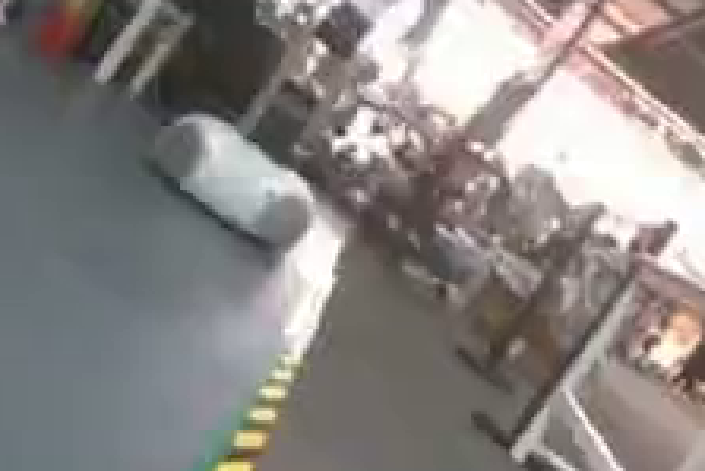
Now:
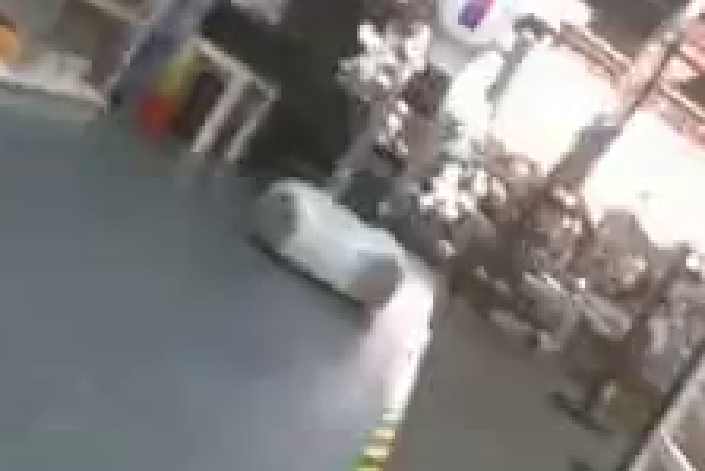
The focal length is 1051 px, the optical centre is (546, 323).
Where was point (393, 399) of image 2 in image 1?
[293, 342]
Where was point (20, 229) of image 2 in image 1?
out of view
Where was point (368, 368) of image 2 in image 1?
[269, 309]
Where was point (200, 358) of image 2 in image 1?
[89, 287]
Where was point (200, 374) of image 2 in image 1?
[88, 303]
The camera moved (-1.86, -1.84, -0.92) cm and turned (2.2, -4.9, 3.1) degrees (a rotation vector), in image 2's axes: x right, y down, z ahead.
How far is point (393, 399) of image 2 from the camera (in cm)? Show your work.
In image 1: (293, 342)
Lens distortion: small
Corrected for the turn = (293, 342) rotated by (-2.2, 4.9, -3.1) degrees = (388, 393)
Parallax in y = 393 - 399 = -6 px, too small to triangulate
Depth: about 316.2 cm
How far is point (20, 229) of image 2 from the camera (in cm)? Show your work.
In image 1: out of view, so can't triangulate
Depth: about 241.6 cm
